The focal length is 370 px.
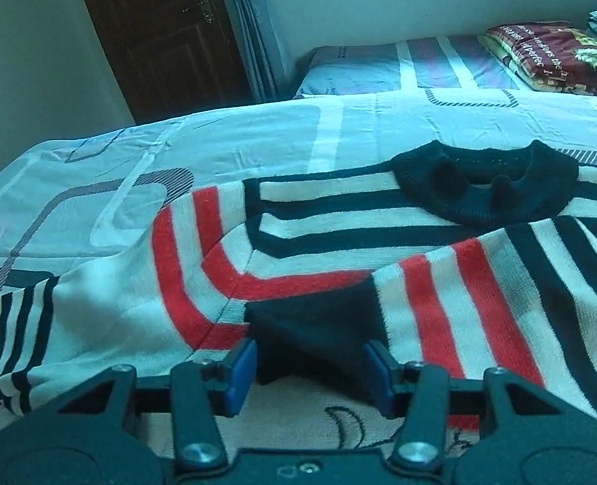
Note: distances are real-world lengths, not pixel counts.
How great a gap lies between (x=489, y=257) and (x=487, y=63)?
4.562 ft

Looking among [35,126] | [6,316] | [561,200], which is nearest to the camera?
[561,200]

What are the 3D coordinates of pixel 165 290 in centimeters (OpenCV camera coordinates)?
(-9.5, 3.3, 24.9)

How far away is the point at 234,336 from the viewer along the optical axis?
211 millimetres

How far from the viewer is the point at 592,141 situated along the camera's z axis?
279 mm

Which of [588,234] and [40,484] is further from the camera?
[588,234]

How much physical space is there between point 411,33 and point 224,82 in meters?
1.012

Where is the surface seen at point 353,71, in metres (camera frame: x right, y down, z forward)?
(0.208, -0.666, 1.316)

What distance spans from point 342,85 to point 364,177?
41.54 inches

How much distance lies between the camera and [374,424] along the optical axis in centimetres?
15.6

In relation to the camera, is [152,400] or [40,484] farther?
[152,400]

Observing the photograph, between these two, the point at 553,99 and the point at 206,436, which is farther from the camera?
the point at 553,99

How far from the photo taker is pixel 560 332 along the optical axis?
154 millimetres

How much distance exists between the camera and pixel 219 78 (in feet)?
6.069

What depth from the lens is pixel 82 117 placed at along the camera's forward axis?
178.0 centimetres

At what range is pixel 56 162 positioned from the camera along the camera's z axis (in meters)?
0.541

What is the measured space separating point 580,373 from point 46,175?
0.699m

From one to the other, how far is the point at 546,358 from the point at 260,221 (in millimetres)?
216

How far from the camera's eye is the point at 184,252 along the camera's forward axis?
10.64 inches

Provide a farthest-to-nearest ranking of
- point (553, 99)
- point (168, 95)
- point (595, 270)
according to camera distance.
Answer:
1. point (168, 95)
2. point (553, 99)
3. point (595, 270)

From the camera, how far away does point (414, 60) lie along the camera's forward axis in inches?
52.09

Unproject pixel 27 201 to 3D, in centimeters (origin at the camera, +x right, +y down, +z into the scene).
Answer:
(-41.6, -6.9, 45.4)

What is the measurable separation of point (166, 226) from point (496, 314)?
9.61 inches
